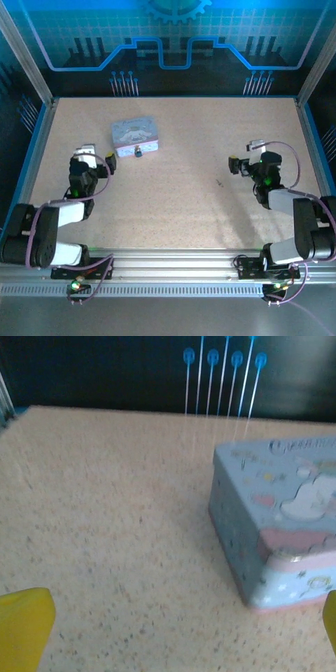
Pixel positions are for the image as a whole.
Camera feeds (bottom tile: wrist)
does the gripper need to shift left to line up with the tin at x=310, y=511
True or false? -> False.
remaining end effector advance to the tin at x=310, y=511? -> 4 inches.
